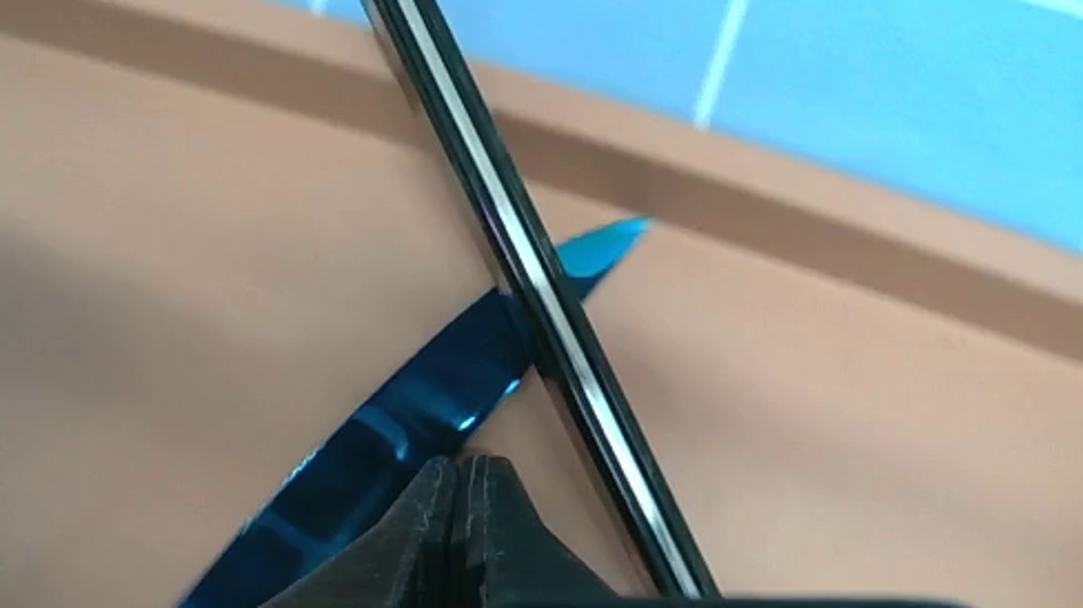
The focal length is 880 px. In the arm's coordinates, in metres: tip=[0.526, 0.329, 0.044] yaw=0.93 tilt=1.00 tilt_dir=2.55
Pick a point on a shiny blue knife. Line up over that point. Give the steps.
Shiny blue knife: at (424, 411)
Spot straight below the gripper: (462, 472)
Offset right in the image: about -0.006 m
Offset up in the image: about 0.010 m
Image right, in the arm's axes = (cos(yaw), sin(yaw)) = (cos(0.93), sin(0.93)) = (0.598, 0.802)
Image up, in the arm's axes = (-sin(yaw), cos(yaw)) = (-0.802, 0.598)
Move = offset right * image right + offset up * image up = -0.006 * (0.598, 0.802) + 0.010 * (-0.802, 0.598) = (-0.012, 0.001) m
Target = tip + move = (0.526, 0.329) + (-0.012, 0.001) = (0.514, 0.330) m
Length of the move = sqrt((-0.012)^2 + 0.001^2) = 0.012 m
Lined up already (within 0.02 m)? 0.012 < 0.02, so yes
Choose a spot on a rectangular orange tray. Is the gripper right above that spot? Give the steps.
Rectangular orange tray: at (129, 220)
Spot straight below the gripper: (462, 472)
Offset right in the image: about -0.062 m
Offset up in the image: about 0.046 m
Image right, in the arm's axes = (cos(yaw), sin(yaw)) = (cos(0.93), sin(0.93)) = (0.598, 0.802)
Image up, in the arm's axes = (-sin(yaw), cos(yaw)) = (-0.802, 0.598)
Move = offset right * image right + offset up * image up = -0.062 * (0.598, 0.802) + 0.046 * (-0.802, 0.598) = (-0.074, -0.022) m
Target = tip + move = (0.526, 0.329) + (-0.074, -0.022) = (0.452, 0.307) m
Length of the move = sqrt((-0.074)^2 + (-0.022)^2) = 0.077 m
Lined up (within 0.02 m)? 0.077 >= 0.02, so no
